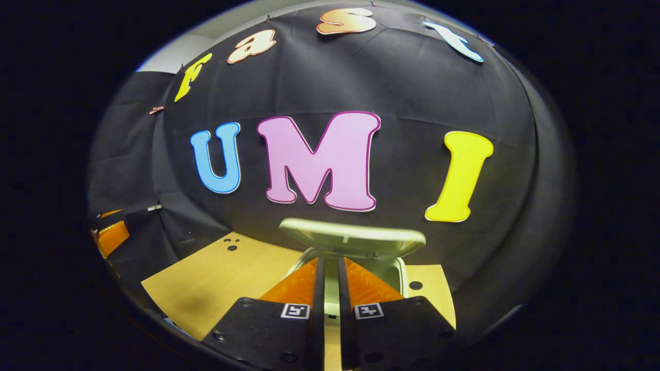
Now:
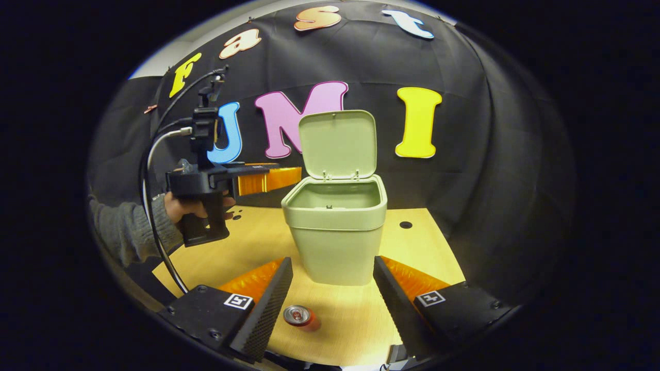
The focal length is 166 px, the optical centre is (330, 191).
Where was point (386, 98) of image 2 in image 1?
[427, 144]
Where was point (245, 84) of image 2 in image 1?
[250, 101]
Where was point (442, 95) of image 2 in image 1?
[493, 144]
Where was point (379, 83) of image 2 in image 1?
[422, 121]
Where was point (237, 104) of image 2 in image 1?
[238, 125]
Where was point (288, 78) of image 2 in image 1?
[302, 99]
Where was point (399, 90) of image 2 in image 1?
[447, 136]
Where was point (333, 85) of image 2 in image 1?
[361, 118]
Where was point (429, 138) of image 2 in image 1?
[467, 200]
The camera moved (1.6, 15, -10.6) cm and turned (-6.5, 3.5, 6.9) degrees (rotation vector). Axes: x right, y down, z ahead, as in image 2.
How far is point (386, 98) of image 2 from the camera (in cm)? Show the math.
Same point in image 1: (427, 144)
Lens distortion: too large to triangulate
Estimated depth ~ 44.2 cm
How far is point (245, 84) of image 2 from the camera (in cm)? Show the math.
Same point in image 1: (250, 101)
Lens distortion: too large to triangulate
Estimated depth ~ 45.6 cm
